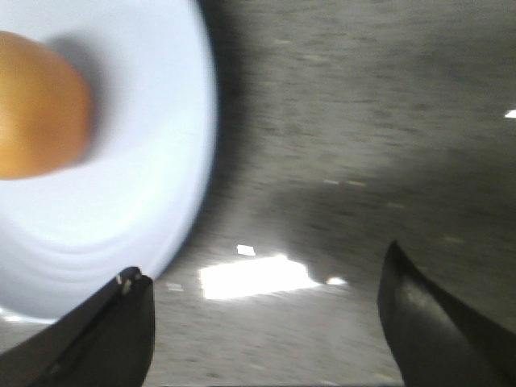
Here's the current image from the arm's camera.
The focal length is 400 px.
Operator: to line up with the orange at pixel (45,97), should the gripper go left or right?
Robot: Left.
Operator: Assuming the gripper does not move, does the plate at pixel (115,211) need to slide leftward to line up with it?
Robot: No.
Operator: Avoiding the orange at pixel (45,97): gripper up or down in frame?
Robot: Down.
